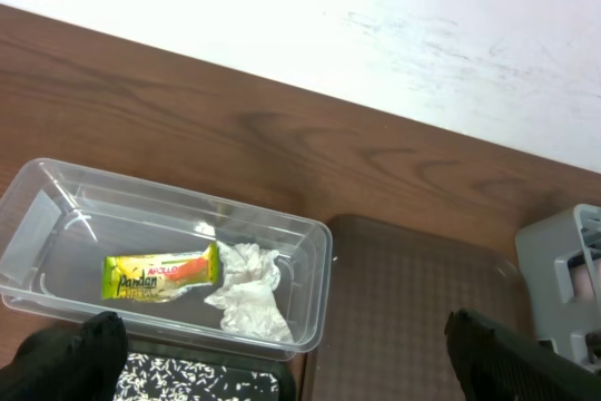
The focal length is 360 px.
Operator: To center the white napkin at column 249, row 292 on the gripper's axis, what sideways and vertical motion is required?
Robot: Move 0.037 meters to the left and 0.195 meters down.
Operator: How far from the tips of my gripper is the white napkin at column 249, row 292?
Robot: It's 0.315 meters.
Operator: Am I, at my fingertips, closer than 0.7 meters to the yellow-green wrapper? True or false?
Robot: true
